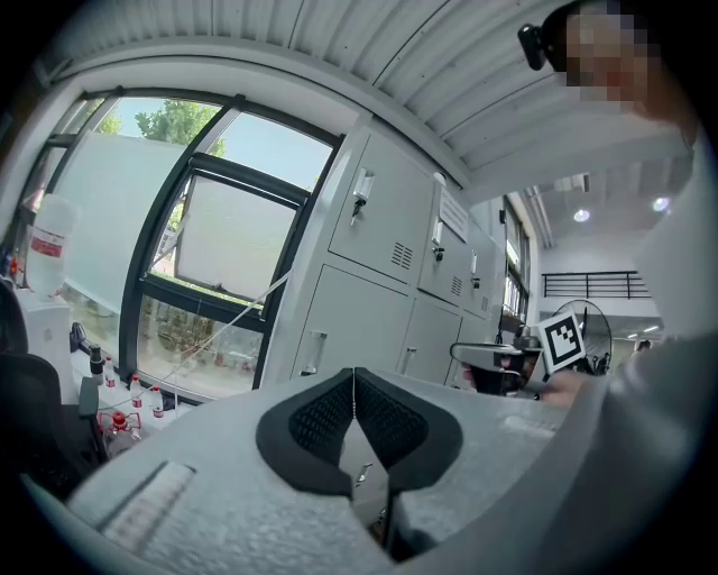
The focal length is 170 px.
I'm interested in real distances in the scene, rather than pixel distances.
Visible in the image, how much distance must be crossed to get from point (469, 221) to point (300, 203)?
0.994m

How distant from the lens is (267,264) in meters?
1.062

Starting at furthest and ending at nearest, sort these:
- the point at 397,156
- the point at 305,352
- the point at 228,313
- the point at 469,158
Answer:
the point at 469,158, the point at 228,313, the point at 397,156, the point at 305,352

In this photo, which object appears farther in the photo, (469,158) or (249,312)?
(469,158)

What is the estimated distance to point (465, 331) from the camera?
634 millimetres

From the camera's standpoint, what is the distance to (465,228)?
2.078 feet

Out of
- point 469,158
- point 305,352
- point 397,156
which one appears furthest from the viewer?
point 469,158

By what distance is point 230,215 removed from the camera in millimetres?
933

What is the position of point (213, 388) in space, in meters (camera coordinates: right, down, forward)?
(-0.977, 0.695, 0.836)

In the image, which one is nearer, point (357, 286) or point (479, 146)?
point (357, 286)

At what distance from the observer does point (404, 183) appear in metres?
0.483

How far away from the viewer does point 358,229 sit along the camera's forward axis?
16.22 inches

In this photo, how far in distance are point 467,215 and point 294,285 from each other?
76.9cm

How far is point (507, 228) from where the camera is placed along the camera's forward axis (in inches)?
86.95

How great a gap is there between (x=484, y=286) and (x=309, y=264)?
32.04 inches

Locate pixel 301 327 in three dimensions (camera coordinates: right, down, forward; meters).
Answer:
(-0.121, 0.089, 0.347)

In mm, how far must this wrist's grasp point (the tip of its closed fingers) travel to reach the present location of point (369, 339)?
325

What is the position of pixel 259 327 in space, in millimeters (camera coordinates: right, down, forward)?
(-572, 243, 893)

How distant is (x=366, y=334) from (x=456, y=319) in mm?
401

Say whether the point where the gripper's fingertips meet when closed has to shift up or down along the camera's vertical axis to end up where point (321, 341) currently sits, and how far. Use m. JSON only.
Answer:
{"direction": "down", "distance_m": 0.073}

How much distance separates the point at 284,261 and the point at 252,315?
0.372 m

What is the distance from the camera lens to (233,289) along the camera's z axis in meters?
0.997

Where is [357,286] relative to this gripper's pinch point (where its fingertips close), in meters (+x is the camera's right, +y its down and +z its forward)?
(-0.009, -0.051, 0.299)

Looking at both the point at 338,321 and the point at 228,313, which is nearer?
the point at 338,321

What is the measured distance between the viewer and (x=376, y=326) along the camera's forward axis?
17.03 inches

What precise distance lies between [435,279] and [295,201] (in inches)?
38.63

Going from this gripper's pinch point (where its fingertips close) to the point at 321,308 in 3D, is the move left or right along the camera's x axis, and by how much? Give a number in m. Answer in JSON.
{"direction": "left", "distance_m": 0.089}
